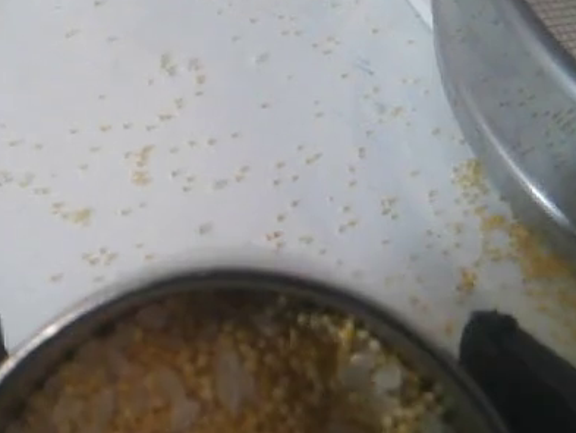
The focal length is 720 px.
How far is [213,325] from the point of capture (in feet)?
0.317

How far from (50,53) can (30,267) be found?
0.235 feet

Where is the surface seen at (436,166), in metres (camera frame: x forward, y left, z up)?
(0.198, -0.040, 0.014)

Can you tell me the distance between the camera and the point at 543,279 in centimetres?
18.2

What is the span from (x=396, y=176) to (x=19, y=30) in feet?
0.404

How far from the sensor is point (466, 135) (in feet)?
0.608

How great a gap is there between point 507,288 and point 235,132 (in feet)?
0.265

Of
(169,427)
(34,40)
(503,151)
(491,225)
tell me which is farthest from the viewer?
(34,40)

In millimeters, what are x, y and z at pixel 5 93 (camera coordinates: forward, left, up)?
(203, 82, 36)

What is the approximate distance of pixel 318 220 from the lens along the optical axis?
7.40 inches

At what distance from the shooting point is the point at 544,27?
139 mm

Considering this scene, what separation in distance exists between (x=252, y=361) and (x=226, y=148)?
10.9cm

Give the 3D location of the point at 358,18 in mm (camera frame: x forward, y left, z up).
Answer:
(224, -22, 62)

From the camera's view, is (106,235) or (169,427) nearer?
(169,427)

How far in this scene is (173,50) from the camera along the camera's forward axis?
0.705 feet

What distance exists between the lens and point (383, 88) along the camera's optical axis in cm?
21.0

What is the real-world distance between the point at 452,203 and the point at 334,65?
5.5 centimetres

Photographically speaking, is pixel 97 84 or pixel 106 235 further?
pixel 97 84

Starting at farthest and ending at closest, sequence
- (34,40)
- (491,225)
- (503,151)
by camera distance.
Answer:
(34,40) > (491,225) > (503,151)

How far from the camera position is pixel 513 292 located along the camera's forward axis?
0.180 metres

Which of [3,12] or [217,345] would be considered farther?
[3,12]

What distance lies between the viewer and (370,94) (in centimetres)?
20.9
